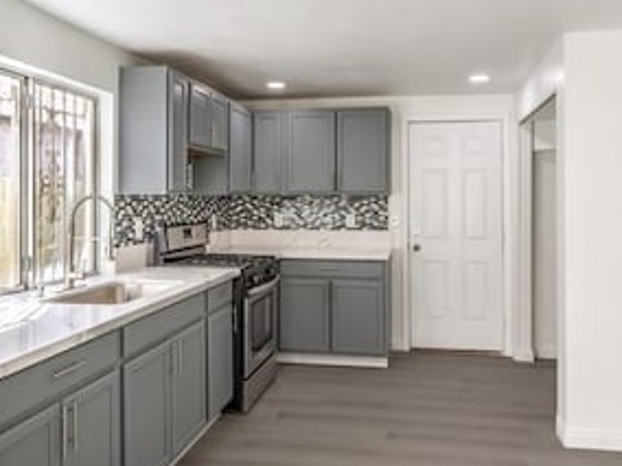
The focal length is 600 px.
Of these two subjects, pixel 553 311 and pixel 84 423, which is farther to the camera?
pixel 553 311

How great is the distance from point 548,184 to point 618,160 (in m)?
1.96

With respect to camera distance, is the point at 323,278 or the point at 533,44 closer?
the point at 533,44

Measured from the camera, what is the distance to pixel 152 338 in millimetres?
2690

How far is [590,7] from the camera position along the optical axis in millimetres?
2777

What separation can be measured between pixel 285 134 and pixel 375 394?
7.57 ft

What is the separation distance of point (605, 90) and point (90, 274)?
304 cm

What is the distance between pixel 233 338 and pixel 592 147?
2385 millimetres

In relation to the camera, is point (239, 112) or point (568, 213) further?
point (239, 112)

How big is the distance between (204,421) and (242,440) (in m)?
0.26

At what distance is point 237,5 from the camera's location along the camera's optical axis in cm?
277

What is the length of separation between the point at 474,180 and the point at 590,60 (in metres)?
2.13

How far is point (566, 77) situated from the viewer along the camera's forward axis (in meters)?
3.24

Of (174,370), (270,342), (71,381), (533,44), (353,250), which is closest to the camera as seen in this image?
(71,381)

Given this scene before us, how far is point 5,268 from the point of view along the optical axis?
287 cm

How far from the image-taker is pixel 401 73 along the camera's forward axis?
4357 millimetres

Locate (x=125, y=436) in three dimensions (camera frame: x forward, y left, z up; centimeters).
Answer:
(245, 74, -81)

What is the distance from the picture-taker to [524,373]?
15.7 ft

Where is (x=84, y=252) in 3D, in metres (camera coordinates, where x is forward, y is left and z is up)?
(3.45, 1.29, -0.11)

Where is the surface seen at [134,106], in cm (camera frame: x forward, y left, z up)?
(358, 105, 77)

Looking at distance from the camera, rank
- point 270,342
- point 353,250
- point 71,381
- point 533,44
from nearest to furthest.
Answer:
point 71,381 < point 533,44 < point 270,342 < point 353,250

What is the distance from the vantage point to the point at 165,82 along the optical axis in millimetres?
3564

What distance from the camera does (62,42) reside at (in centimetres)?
303
